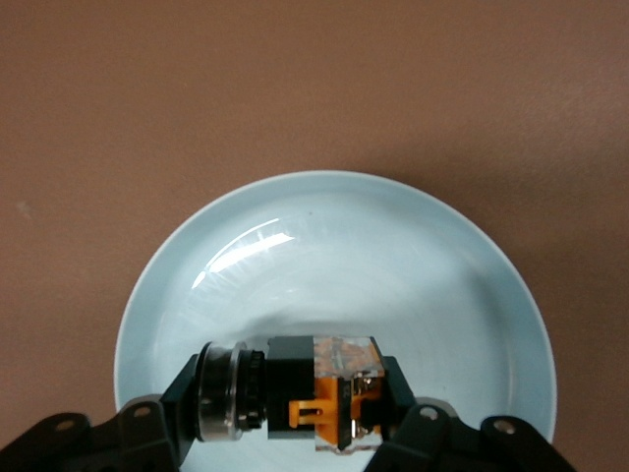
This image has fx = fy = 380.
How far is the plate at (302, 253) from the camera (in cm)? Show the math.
True size ≈ 16.9 cm
Edges: (137, 282), (538, 312)
Size in pixels = √((538 - 137)² + (312 - 282)²) = 402 px
Distance = focal length · true size / size in pixels = 380 · 16.9 / 402 = 16.0 cm
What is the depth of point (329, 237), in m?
0.17
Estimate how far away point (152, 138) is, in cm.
18.3
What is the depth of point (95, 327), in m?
0.19
